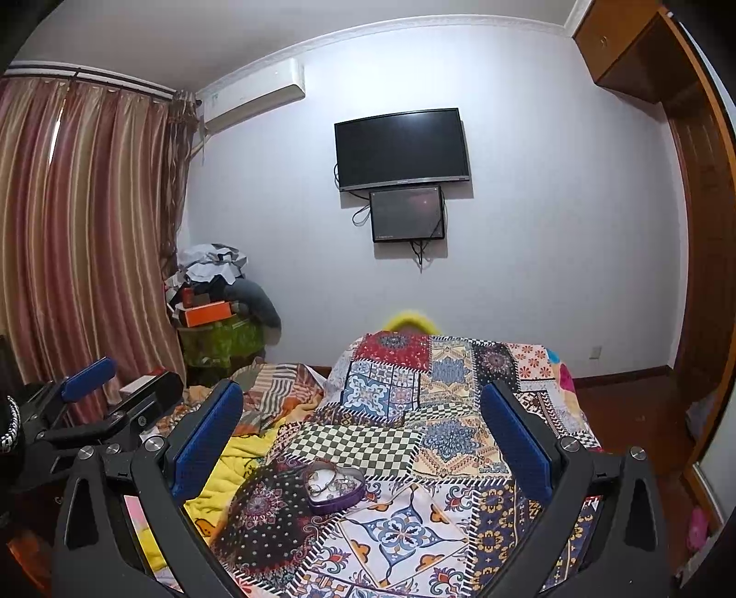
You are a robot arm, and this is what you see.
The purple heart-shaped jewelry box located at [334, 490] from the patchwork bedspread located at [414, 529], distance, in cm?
Straight line: 14.0 cm.
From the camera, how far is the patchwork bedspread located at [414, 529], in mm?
About 310 mm from the camera.
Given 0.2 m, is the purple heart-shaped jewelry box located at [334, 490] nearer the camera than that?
no
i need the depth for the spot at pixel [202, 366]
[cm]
Around 160.7 cm.
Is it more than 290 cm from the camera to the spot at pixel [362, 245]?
no
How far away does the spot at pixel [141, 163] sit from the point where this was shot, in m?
Close to 1.405 m.
